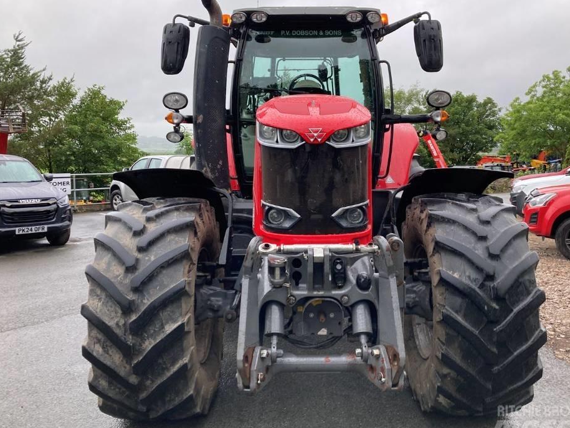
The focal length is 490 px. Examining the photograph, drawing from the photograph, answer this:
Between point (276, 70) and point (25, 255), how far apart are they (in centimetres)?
761

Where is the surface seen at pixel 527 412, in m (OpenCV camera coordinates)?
(1.53, 1.25, 3.05)

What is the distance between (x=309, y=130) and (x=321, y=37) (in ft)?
4.97

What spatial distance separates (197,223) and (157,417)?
1055 millimetres

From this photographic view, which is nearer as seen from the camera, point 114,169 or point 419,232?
point 419,232

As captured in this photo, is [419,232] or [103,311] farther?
[419,232]

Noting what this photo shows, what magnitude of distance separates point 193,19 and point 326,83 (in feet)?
3.65

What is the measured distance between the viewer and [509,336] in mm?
2435

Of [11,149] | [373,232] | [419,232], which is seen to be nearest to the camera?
[419,232]

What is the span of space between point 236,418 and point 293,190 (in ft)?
4.72

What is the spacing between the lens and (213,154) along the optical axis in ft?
11.6

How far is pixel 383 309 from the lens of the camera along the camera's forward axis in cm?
248

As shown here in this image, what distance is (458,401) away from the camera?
101 inches

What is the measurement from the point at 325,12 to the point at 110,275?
2.43 m

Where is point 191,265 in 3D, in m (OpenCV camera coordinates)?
(-0.50, 0.28, 2.65)

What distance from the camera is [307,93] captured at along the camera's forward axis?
358 centimetres

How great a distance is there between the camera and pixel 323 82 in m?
3.77

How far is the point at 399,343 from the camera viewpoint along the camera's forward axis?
7.88ft

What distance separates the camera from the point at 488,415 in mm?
2864

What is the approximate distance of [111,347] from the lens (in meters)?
2.49

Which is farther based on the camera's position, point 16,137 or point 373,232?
point 16,137

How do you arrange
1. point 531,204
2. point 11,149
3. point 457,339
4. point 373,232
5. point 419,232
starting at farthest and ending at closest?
1. point 11,149
2. point 531,204
3. point 373,232
4. point 419,232
5. point 457,339

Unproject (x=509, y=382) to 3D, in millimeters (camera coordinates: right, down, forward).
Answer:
(1162, 874, 2507)
